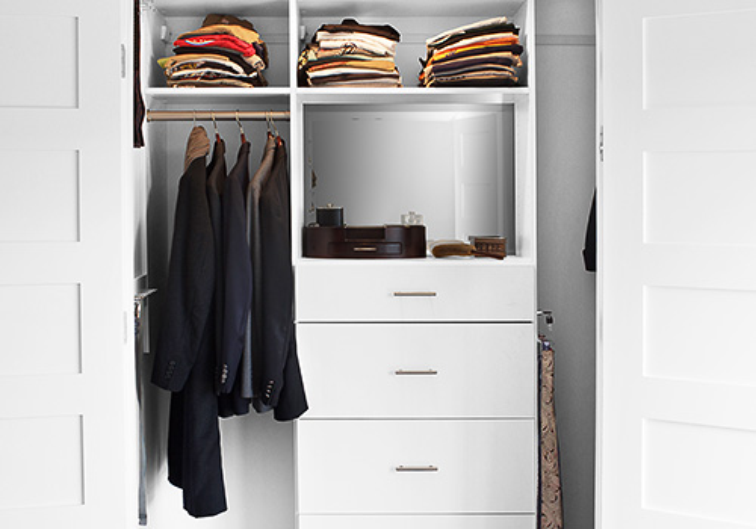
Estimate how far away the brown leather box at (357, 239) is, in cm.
262.3
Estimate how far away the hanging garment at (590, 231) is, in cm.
278.9
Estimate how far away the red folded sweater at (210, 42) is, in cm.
259.0
